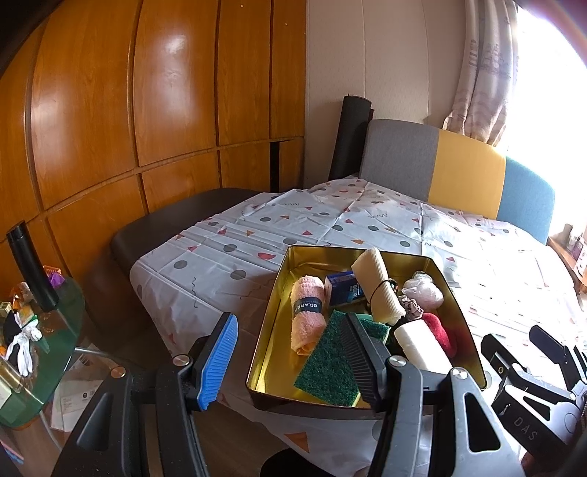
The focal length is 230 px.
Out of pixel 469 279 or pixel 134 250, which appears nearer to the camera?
pixel 469 279

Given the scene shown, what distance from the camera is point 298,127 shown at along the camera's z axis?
4.415 feet

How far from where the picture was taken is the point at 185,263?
446 millimetres

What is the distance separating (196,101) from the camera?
0.704m

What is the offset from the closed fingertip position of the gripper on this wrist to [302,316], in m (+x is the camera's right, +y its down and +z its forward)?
(0.018, 0.041, 0.149)

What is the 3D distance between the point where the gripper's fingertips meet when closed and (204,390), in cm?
7.3

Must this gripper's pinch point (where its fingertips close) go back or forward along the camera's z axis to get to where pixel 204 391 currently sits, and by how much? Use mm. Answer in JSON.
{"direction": "back", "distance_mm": 65}

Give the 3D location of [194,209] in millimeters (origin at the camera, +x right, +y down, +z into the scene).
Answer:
(-324, -162, 718)

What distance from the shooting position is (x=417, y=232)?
1.874 feet

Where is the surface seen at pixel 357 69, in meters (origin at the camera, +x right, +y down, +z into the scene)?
(0.432, -1.172, 1.002)

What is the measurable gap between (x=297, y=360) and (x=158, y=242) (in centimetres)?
47.3

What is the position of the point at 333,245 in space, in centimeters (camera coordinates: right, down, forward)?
(10.1, -2.4, 50.2)

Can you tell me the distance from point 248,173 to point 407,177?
819 millimetres

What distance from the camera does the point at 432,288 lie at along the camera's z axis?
300mm

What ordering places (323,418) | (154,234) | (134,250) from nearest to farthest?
1. (323,418)
2. (134,250)
3. (154,234)

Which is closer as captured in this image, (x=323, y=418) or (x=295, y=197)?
(x=323, y=418)

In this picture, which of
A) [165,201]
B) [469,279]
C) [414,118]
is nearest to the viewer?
[469,279]

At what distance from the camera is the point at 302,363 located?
0.869 ft

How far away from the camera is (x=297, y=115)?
4.220ft

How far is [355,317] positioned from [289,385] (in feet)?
0.597

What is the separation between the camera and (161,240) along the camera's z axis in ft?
1.758

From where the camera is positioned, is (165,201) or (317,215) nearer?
(317,215)

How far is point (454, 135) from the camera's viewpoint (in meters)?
0.762

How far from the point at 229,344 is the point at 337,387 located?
150 mm

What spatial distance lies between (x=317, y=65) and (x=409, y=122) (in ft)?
2.531

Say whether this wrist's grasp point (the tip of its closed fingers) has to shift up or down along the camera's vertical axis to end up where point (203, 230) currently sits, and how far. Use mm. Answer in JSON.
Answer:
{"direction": "up", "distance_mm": 103}

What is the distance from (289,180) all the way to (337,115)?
564 mm
